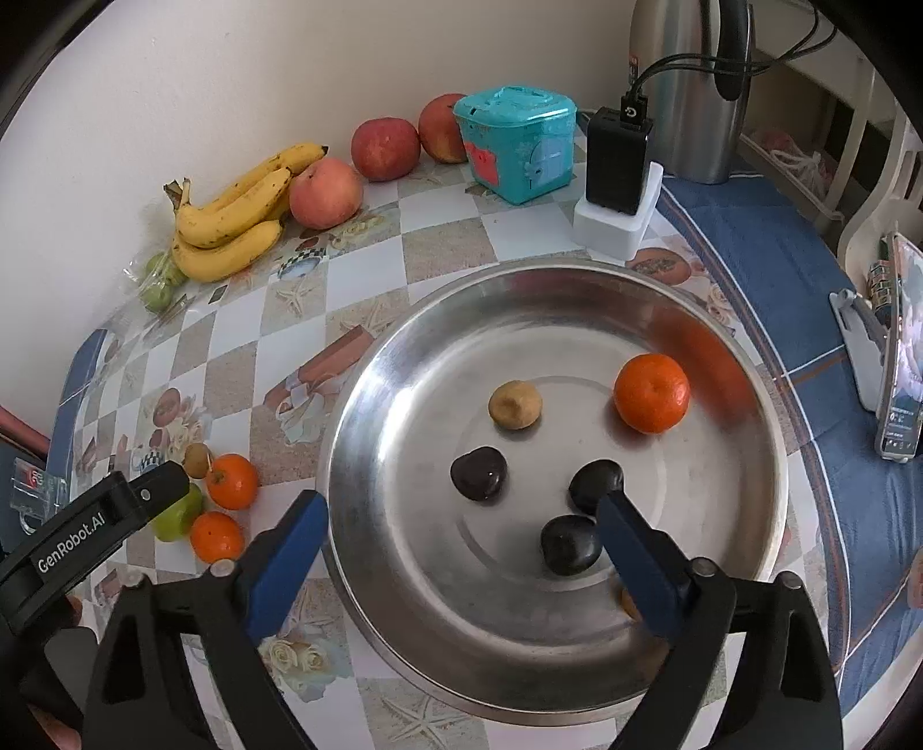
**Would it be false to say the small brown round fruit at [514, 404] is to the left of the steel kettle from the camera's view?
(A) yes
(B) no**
B

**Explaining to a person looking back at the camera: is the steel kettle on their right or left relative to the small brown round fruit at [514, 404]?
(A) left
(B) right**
A

